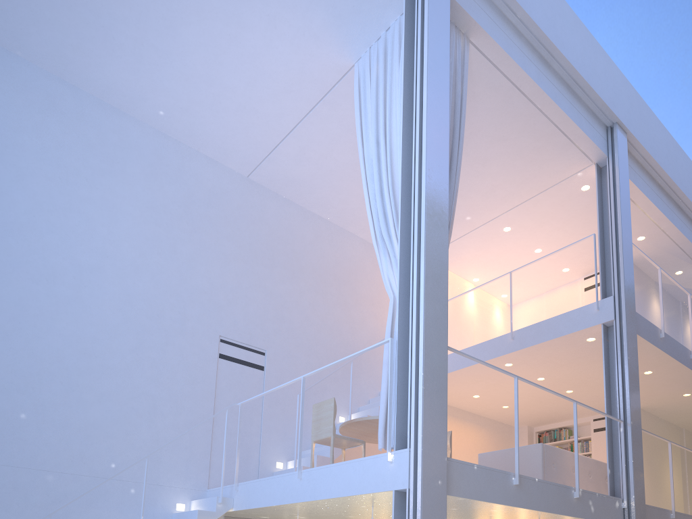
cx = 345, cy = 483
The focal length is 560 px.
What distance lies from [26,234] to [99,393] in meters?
0.94

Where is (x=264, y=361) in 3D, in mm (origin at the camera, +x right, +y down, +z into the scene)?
(-590, -883, 4030)

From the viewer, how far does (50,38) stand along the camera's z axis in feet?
10.1

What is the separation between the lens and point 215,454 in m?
3.71

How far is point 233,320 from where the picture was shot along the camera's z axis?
153 inches

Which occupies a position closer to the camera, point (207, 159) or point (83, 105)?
point (83, 105)

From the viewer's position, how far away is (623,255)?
3598mm

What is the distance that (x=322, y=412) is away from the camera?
118 inches

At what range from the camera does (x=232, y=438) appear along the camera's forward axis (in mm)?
3803

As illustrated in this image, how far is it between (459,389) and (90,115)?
337 centimetres

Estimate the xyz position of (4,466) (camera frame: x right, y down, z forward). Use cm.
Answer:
(-179, -9, 292)

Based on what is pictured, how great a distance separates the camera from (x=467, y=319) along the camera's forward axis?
5350 mm

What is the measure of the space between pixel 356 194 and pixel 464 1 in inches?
60.0

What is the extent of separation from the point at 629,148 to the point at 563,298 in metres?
1.56

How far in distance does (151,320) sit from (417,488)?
2.27 meters

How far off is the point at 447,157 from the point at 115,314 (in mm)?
2101

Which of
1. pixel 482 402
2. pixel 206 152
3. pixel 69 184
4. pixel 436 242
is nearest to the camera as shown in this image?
pixel 436 242

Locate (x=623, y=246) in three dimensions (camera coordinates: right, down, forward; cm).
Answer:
(180, -153, 361)

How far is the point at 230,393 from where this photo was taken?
382 centimetres

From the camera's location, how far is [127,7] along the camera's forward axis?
2.87 meters

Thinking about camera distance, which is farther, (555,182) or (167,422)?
(555,182)

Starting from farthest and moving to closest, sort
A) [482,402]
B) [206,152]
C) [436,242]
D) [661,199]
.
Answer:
[482,402] > [661,199] > [206,152] > [436,242]

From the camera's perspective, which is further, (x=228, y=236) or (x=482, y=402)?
(x=482, y=402)
